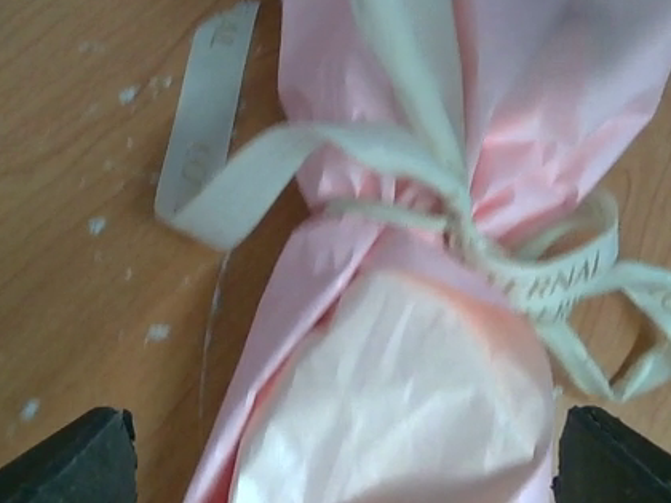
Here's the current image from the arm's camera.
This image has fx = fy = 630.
Operator: camera distance: the surface at (313,372) less than the limp ribbon at (206,104)?
Robot: yes
Operator: distance camera the surface at (476,478)
Robot: 0.172 m
Operator: Find which of the surface at (494,500) and the surface at (50,428) lies farther from the camera.
Robot: the surface at (50,428)
Operator: please estimate depth for the surface at (270,414)
Robot: 0.181 m
Operator: Can you tell how far the surface at (56,37) is from the camera?
Robot: 0.248 m
Operator: Estimate depth: the surface at (446,157).
Robot: 0.179 m
Operator: Measure how far the surface at (56,37) and the surface at (494,500) are from each other.
Robot: 0.231 m
Operator: What distance separates the limp ribbon at (206,104) from the surface at (476,478)?
Robot: 0.174 m
